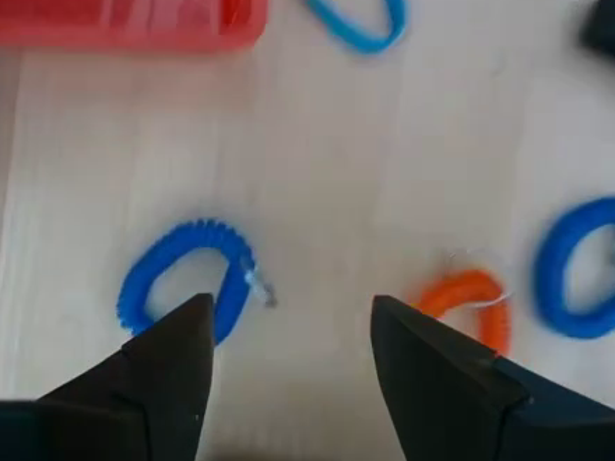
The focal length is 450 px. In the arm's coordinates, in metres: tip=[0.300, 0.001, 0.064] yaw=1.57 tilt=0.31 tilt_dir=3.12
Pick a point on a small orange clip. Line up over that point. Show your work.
Small orange clip: at (468, 287)
Where the gripper would land: (272, 275)
Offset right in the picture ≈ 0.077 m
Offset up in the picture ≈ -0.005 m
Picture right, in the arm's axes = (cos(yaw), sin(yaw)) = (cos(1.57), sin(1.57)) = (0.001, 1.000)
Picture up, in the arm's axes = (-sin(yaw), cos(yaw)) = (-1.000, 0.001)
Move = offset right × picture right + offset up × picture up = 0.077 × (0.001, 1.000) + (-0.005) × (-1.000, 0.001) = (0.005, 0.077) m
New position = tip + move = (0.300, 0.001) + (0.005, 0.077) = (0.305, 0.078) m
Length of the move = √(0.005² + 0.077²) = 0.077 m
Lined up already (within 0.02 m)? 0.077 ≥ 0.02, so no
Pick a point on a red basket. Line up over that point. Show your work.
Red basket: at (176, 14)
Where the gripper would land: (272, 275)
Offset right in the picture ≈ -0.036 m
Offset up in the picture ≈ 0.100 m
Picture right, in the arm's axes = (cos(yaw), sin(yaw)) = (cos(1.57), sin(1.57)) = (0.001, 1.000)
Picture up, in the arm's axes = (-sin(yaw), cos(yaw)) = (-1.000, 0.001)
Move = offset right × picture right + offset up × picture up = -0.036 × (0.001, 1.000) + 0.100 × (-1.000, 0.001) = (-0.100, -0.036) m
New position = tip + move = (0.300, 0.001) + (-0.100, -0.036) = (0.200, -0.035) m
Length of the move = √((-0.100)² + (-0.036)²) = 0.106 m
Lined up already (within 0.02 m)? 0.106 ≥ 0.02, so no
